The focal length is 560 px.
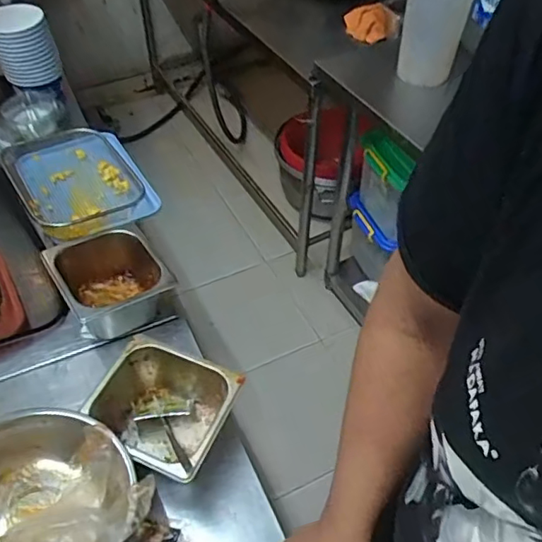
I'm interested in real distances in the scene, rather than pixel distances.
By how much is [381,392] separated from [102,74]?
8.380 feet

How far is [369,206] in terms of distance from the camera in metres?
1.651

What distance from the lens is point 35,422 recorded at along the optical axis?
65.8 cm

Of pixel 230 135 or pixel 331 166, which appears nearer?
pixel 331 166

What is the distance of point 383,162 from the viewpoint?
4.883 ft

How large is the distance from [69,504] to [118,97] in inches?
88.18

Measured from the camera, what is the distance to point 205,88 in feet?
9.256

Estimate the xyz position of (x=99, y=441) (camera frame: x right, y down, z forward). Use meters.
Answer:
(-0.200, 0.199, 0.646)

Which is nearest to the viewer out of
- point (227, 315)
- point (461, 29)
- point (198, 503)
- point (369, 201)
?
point (198, 503)

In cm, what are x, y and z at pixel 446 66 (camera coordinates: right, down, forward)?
(39.5, -46.0, 128.4)

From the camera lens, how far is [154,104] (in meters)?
2.651

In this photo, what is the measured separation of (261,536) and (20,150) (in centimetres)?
90.2

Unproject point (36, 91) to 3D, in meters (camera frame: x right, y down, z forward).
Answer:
(-0.548, -0.419, 1.314)

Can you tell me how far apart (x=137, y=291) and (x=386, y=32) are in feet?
3.200

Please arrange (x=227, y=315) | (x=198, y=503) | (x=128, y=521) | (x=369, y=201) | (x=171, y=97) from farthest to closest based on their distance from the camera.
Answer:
(x=171, y=97) > (x=227, y=315) > (x=369, y=201) > (x=198, y=503) > (x=128, y=521)

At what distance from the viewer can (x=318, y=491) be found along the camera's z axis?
149.1cm

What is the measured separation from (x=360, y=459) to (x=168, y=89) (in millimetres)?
2547

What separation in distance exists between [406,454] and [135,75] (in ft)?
8.423

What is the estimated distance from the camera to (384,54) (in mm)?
1460

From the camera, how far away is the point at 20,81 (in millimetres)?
1304

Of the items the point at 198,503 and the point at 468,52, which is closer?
the point at 198,503

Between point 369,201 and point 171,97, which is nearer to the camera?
point 369,201

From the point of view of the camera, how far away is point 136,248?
0.969 m
